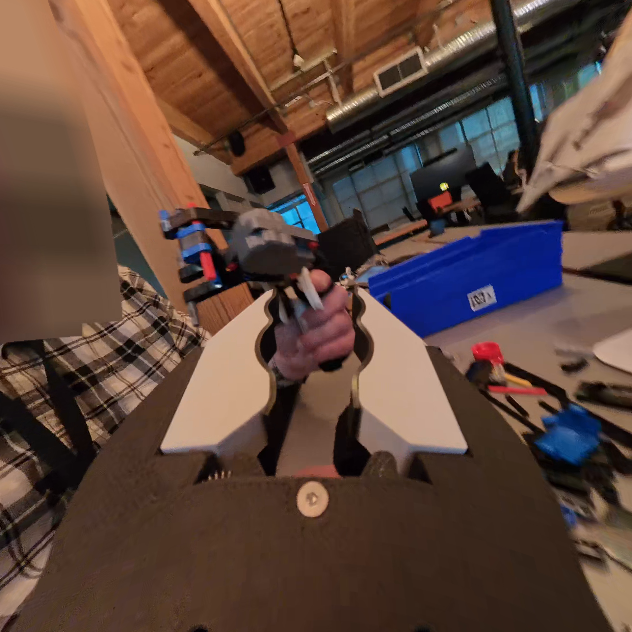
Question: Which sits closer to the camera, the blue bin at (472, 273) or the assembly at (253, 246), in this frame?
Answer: The closer one is the assembly.

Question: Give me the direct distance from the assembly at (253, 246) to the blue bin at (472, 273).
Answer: Looks like 15.8 in.

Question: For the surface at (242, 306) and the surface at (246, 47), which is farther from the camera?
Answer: It's the surface at (246, 47).

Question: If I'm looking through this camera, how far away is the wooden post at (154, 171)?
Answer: Maybe 26.6 in.

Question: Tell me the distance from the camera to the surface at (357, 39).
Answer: Maybe 149.7 in.

